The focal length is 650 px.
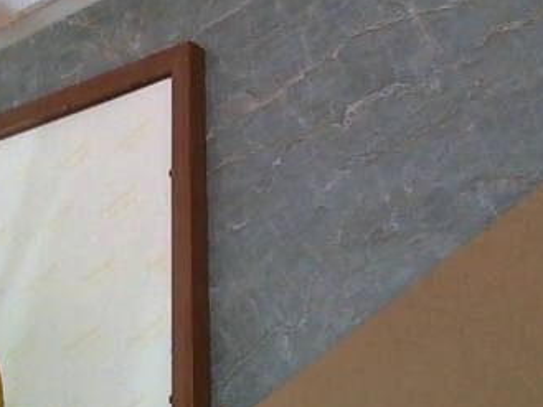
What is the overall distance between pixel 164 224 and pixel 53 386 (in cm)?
13.0

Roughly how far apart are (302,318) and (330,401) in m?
0.043

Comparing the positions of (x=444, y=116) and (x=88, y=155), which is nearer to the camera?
(x=444, y=116)

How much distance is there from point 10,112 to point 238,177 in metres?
0.232

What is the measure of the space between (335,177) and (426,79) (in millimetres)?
70

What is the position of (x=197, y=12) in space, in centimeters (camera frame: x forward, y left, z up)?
(42.8, 5.0, 13.0)

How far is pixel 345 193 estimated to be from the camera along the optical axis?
34.1 centimetres

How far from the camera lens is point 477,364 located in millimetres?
288

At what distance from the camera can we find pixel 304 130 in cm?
36.2

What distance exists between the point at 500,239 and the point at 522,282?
2.1 centimetres

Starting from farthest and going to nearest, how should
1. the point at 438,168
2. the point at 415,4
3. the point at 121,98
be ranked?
the point at 121,98
the point at 415,4
the point at 438,168

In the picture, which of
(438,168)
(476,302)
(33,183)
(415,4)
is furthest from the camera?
(33,183)

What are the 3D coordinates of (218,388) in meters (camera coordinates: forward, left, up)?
(0.365, 0.028, -0.099)

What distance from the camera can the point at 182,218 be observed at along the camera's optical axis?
384 millimetres

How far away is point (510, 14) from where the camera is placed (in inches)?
12.02

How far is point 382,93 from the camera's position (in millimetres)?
338

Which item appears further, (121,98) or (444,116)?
(121,98)

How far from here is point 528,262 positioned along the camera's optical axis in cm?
28.2

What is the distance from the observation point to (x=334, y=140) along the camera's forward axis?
0.350m

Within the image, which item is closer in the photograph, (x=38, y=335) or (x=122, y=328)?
(x=122, y=328)

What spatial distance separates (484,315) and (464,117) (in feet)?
0.309

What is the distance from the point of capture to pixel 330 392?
32.6 cm

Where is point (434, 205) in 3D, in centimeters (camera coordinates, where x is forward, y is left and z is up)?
(31.2, -7.9, 0.0)
